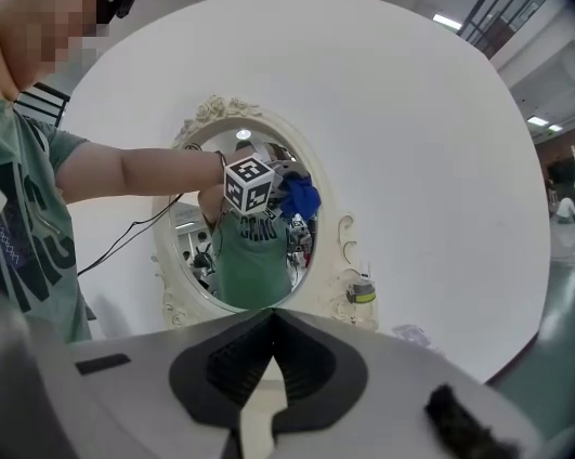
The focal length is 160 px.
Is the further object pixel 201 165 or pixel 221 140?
pixel 221 140

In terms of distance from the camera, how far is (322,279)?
38.7 cm

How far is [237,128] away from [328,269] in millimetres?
480

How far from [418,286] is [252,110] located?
660 mm

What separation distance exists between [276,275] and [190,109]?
599 millimetres

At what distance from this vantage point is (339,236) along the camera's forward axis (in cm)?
38.3

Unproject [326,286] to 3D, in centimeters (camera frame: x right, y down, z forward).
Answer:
(9.7, 13.9, 38.8)

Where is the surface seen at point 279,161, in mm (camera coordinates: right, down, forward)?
(-13, -128, 294)

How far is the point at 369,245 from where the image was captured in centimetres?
38.0

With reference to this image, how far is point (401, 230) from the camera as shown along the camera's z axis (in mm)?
375

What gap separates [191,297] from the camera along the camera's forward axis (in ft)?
1.373

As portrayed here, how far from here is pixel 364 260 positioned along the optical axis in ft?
1.250

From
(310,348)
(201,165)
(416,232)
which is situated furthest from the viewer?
(416,232)

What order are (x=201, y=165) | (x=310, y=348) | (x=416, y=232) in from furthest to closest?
(x=416, y=232) > (x=201, y=165) > (x=310, y=348)

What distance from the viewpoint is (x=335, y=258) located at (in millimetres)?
385

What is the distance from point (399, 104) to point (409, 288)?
525 millimetres

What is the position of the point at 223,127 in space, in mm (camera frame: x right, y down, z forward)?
(-192, -317, 432)

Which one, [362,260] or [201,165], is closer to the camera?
[201,165]

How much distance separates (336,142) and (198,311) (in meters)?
0.606

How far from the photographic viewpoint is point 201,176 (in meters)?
0.277

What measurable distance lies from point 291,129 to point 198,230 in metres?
0.399

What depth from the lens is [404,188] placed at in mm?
373
